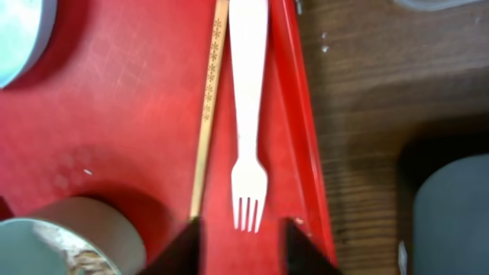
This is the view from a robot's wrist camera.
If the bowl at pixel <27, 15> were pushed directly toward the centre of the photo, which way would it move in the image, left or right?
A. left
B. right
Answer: B. right
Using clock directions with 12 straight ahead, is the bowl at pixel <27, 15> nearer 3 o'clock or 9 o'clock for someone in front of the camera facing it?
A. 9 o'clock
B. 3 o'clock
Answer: B. 3 o'clock
